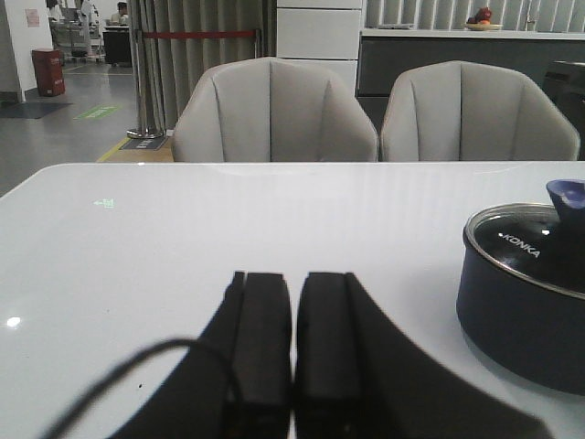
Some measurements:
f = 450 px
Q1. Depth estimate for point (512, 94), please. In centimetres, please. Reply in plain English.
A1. About 112.6 cm.

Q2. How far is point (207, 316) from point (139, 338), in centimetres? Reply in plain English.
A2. About 6.1 cm, straight-line.

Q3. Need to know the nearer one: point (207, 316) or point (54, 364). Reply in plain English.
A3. Point (54, 364) is closer.

